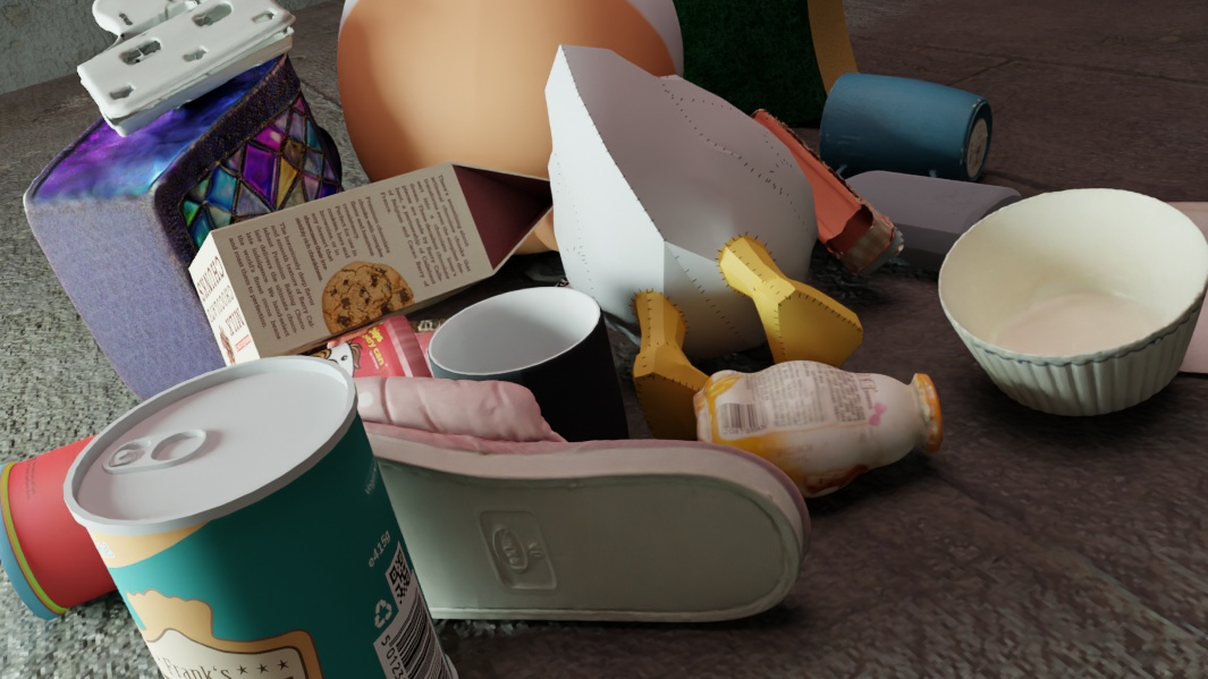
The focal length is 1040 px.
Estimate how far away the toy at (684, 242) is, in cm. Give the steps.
Endpoints: (560, 48), (840, 363)
Physical span ~ 24.4 cm
Apparent span = sqrt((840 - 560)**2 + (363 - 48)**2) = 421 px
Depth = focal length * physical span / apparent span = 1040 * 24.4 / 421 = 60.3 cm
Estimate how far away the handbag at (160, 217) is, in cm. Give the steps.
Endpoints: (66, 294), (336, 147)
Physical span ~ 21.4 cm
Apparent span = sqrt((336 - 66)**2 + (294 - 147)**2) = 307 px
Depth = focal length * physical span / apparent span = 1040 * 21.4 / 307 = 72.5 cm
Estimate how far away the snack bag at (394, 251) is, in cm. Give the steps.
Endpoints: (203, 304), (553, 203)
Physical span ~ 21.3 cm
Apparent span = sqrt((553 - 203)**2 + (304 - 203)**2) = 364 px
Depth = focal length * physical span / apparent span = 1040 * 21.3 / 364 = 60.9 cm
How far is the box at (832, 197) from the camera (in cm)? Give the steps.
Endpoints: (752, 113), (899, 253)
Physical span ~ 13.1 cm
Apparent span = sqrt((899 - 752)**2 + (253 - 113)**2) = 203 px
Depth = focal length * physical span / apparent span = 1040 * 13.1 / 203 = 67.1 cm
